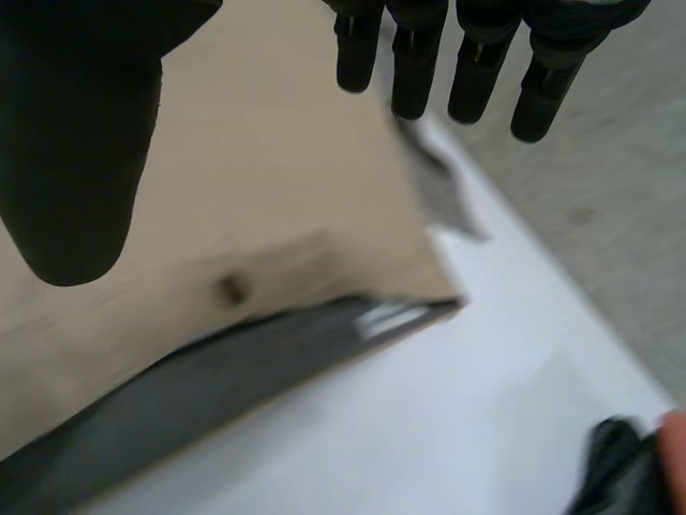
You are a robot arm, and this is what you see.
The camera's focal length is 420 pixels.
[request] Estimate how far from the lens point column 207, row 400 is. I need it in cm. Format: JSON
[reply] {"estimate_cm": 20.7}
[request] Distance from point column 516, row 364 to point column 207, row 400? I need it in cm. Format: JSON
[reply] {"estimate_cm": 25.7}
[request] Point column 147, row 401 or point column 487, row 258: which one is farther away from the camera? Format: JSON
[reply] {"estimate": "point column 487, row 258"}
